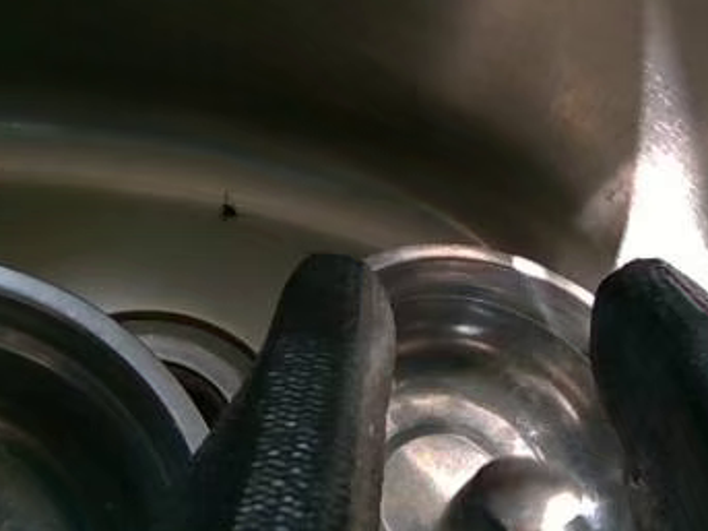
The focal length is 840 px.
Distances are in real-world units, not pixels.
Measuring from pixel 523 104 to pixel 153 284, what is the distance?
164mm

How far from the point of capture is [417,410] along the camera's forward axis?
307 millimetres

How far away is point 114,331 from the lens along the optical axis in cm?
22.4

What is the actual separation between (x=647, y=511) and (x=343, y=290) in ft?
0.119

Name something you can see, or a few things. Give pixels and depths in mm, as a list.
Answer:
- small bowl (479, 430): 305 mm

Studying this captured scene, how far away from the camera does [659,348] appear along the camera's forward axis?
7.9 cm

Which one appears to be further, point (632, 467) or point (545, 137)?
point (545, 137)

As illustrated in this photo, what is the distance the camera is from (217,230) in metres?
0.360

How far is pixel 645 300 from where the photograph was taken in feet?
0.280

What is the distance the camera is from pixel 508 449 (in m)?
0.303

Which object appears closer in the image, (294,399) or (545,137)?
(294,399)

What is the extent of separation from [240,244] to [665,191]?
0.173 m

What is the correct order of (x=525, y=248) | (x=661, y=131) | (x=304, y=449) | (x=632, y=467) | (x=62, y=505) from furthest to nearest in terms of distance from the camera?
(x=525, y=248) → (x=661, y=131) → (x=62, y=505) → (x=632, y=467) → (x=304, y=449)

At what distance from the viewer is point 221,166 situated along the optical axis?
0.365 metres

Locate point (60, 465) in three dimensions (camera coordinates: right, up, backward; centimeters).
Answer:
(-7.6, -5.2, -23.0)

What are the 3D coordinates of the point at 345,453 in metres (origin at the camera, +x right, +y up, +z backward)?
(-0.001, -0.014, -0.065)

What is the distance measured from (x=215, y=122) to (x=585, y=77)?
157mm

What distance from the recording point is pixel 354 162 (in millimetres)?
357
